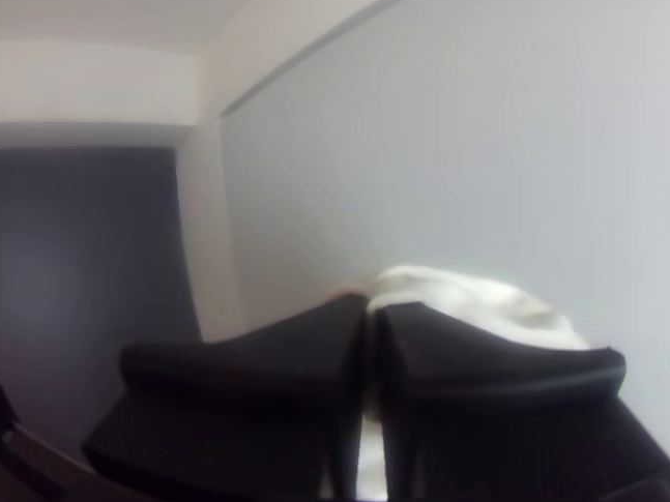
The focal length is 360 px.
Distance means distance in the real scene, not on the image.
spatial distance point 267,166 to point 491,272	77.1 cm
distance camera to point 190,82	146.6 cm
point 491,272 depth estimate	64.7 cm
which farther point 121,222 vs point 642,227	Point 121,222
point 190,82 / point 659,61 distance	175.4 cm
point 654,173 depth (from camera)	39.6 cm
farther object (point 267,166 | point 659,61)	Point 267,166
